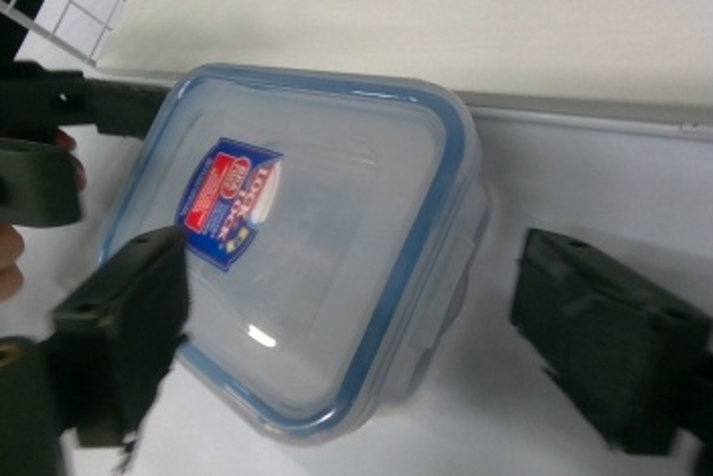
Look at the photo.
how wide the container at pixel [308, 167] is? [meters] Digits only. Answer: 0.13
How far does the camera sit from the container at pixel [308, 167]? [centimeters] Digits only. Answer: 12
